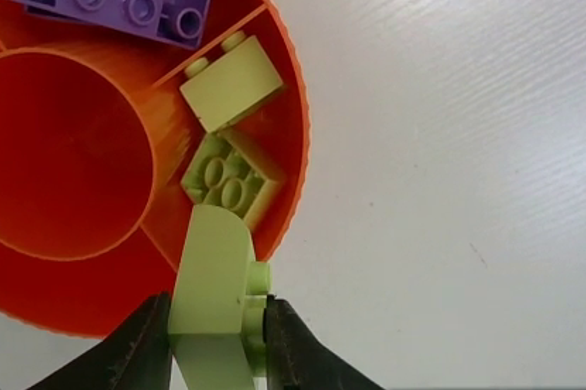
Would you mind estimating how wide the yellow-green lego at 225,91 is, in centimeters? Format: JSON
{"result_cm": 2.0}
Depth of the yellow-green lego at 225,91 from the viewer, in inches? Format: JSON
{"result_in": 7.4}
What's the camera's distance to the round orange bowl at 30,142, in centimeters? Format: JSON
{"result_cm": 19.7}
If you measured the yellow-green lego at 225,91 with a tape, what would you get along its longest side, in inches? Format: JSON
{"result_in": 1.2}
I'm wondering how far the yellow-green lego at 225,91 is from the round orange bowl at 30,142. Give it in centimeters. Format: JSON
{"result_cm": 7.2}
